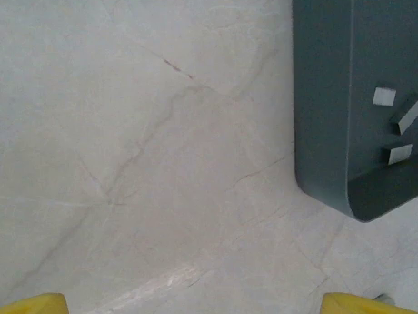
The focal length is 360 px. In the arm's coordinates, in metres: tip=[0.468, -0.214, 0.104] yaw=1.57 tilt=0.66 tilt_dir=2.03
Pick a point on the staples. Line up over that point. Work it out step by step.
Staples: pixel (406, 113)
Going straight down, the gripper lands at: (89, 230)
Error right in the picture ≈ 0.243 m
Error up in the picture ≈ 0.050 m
Picture right, in the arm's axes = (cos(yaw), sin(yaw)) = (cos(1.57), sin(1.57)) = (0.001, 1.000)
Picture up, in the arm's axes = (-sin(yaw), cos(yaw)) = (-1.000, 0.001)
Move = error right × picture right + error up × picture up = 0.243 × (0.001, 1.000) + 0.050 × (-1.000, 0.001) = (-0.050, 0.243) m
New position = tip + move = (0.468, -0.214) + (-0.050, 0.243) = (0.418, 0.029) m
Length of the move = √((-0.050)² + 0.243²) = 0.248 m
Lined up before moving (within 0.02 m)? 0.248 ≥ 0.02, so no
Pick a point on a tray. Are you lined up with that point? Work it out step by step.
Tray: pixel (378, 38)
Going straight down, the gripper lands at: (89, 230)
Error right in the picture ≈ 0.205 m
Error up in the picture ≈ 0.101 m
Picture right, in the arm's axes = (cos(yaw), sin(yaw)) = (cos(1.57), sin(1.57)) = (0.001, 1.000)
Picture up, in the arm's axes = (-sin(yaw), cos(yaw)) = (-1.000, 0.001)
Move = error right × picture right + error up × picture up = 0.205 × (0.001, 1.000) + 0.101 × (-1.000, 0.001) = (-0.101, 0.205) m
New position = tip + move = (0.468, -0.214) + (-0.101, 0.205) = (0.367, -0.009) m
Length of the move = √((-0.101)² + 0.205²) = 0.229 m
Lined up (within 0.02 m)? 0.229 ≥ 0.02, so no
